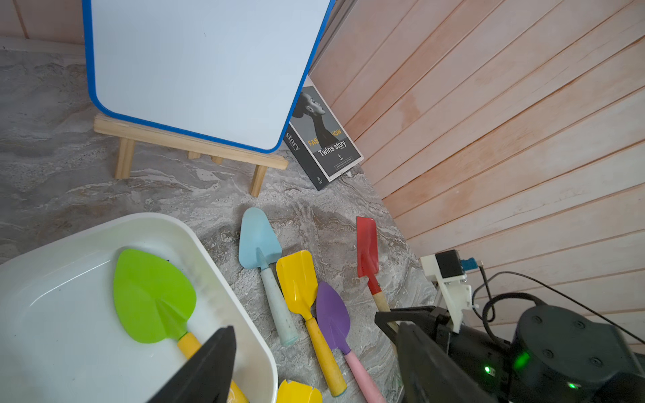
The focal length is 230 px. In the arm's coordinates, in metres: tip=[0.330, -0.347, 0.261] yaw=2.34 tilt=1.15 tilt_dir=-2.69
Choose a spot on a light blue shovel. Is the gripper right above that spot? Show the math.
Light blue shovel: at (260, 249)
Spot straight below the gripper: (198, 353)
Error right in the image ≈ 0.057 m
Error up in the image ≈ 0.132 m
Image right, in the arm's axes = (cos(yaw), sin(yaw)) = (cos(2.34), sin(2.34)) = (-0.696, 0.718)
Image up, in the arm's axes = (-sin(yaw), cos(yaw)) = (-0.718, -0.696)
Move = error right * image right + error up * image up = 0.057 * (-0.696, 0.718) + 0.132 * (-0.718, -0.696) = (-0.134, -0.051) m
New position = tip + move = (0.330, -0.347) + (-0.134, -0.051) = (0.196, -0.398) m
Distance to move = sqrt((-0.134)^2 + (-0.051)^2) = 0.143 m
Lined up (within 0.02 m)? 0.143 >= 0.02, so no
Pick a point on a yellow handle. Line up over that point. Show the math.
Yellow handle: at (328, 363)
Spot straight below the gripper: (198, 353)
Error right in the image ≈ 0.179 m
Error up in the image ≈ -0.009 m
Image right, in the arm's axes = (cos(yaw), sin(yaw)) = (cos(2.34), sin(2.34)) = (-0.696, 0.718)
Image up, in the arm's axes = (-sin(yaw), cos(yaw)) = (-0.718, -0.696)
Move = error right * image right + error up * image up = 0.179 * (-0.696, 0.718) + (-0.009) * (-0.718, -0.696) = (-0.118, 0.135) m
New position = tip + move = (0.330, -0.347) + (-0.118, 0.135) = (0.212, -0.212) m
Distance to move = sqrt((-0.118)^2 + 0.135^2) = 0.179 m
Lined up before the move (within 0.02 m)? 0.179 >= 0.02, so no
